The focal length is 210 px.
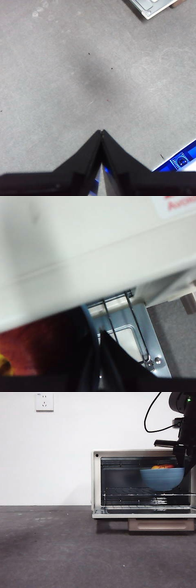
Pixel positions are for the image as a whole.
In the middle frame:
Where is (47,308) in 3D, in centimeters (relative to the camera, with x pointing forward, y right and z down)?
(6.0, -1.4, 0.4)

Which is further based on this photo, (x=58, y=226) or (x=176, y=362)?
(x=176, y=362)

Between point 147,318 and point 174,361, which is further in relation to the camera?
point 174,361

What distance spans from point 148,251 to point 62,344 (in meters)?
0.07

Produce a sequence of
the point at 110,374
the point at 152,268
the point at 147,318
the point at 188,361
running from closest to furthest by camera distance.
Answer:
the point at 152,268 → the point at 110,374 → the point at 147,318 → the point at 188,361

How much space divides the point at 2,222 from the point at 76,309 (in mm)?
68

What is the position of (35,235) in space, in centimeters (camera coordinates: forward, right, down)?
(6.2, -1.8, -1.7)

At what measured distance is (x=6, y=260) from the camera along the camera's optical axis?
2.47 inches

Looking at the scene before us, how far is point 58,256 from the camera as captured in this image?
0.06 meters

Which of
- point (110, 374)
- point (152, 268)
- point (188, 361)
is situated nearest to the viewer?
point (152, 268)

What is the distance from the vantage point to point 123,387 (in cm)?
7.2

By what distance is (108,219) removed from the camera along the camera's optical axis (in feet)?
0.20

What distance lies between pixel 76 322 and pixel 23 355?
35mm

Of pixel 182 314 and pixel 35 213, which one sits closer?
pixel 35 213

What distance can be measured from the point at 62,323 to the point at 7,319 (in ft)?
0.18

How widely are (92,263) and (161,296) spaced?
11.5 centimetres

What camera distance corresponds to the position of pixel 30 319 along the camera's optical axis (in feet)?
0.20

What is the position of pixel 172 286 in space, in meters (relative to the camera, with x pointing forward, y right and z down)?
(0.112, 0.040, -0.004)

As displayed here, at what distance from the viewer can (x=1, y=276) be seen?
2.46 inches

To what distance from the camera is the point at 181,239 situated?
0.191 feet

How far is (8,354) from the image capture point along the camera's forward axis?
4.08 inches

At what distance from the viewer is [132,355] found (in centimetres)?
22.1

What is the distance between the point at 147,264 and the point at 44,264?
3.0cm
